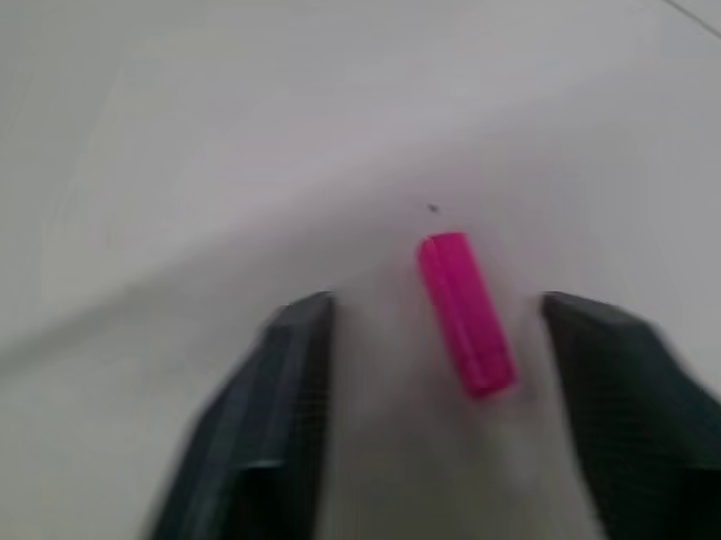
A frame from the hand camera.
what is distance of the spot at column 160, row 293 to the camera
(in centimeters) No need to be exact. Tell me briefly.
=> Close to 11 cm.
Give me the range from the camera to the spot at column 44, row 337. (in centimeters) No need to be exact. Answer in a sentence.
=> The depth is 10 cm.
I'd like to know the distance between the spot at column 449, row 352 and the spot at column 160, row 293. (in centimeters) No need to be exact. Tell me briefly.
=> Roughly 6 cm.
